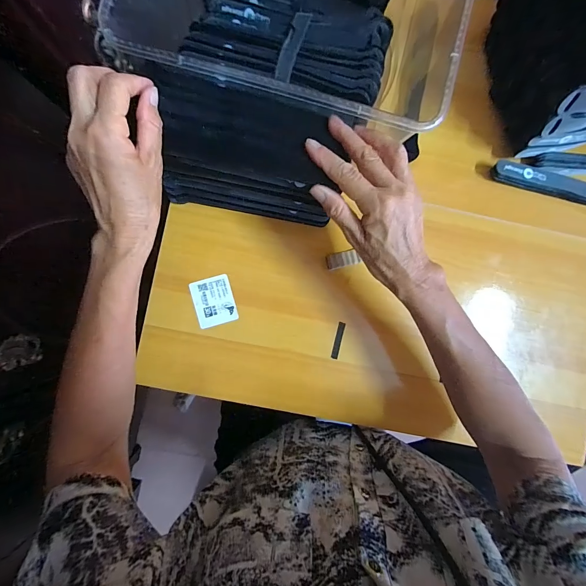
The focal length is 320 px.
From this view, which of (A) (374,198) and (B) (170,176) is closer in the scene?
(A) (374,198)

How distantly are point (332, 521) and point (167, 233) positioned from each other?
35.6 centimetres

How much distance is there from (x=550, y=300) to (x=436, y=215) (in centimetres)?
19.1

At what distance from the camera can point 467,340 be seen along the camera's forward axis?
30.6cm

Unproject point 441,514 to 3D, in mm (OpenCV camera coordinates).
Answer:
(123, 184, 266)

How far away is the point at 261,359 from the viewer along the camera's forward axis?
403 mm

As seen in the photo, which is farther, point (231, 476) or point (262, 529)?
point (231, 476)

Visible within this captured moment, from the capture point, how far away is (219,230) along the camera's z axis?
1.347 ft

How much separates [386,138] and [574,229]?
0.37 meters

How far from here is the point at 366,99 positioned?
0.32 m

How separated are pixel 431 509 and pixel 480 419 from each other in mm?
98

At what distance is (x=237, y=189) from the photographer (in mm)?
363

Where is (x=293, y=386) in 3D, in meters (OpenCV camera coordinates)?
(0.001, 0.117, 0.401)

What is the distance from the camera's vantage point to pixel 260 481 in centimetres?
31.8

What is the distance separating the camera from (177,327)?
0.40 m

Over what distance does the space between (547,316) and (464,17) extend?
0.37 metres

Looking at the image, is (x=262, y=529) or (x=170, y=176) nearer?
(x=262, y=529)

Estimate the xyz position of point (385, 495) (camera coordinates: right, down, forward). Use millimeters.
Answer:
(89, 195, 308)

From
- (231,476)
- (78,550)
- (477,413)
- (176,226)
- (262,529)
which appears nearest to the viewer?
(78,550)

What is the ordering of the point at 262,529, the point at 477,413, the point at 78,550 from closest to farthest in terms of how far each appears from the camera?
the point at 78,550 < the point at 262,529 < the point at 477,413

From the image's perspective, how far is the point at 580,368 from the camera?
424mm

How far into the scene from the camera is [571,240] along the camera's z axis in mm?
429

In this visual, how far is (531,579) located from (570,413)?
28.7cm
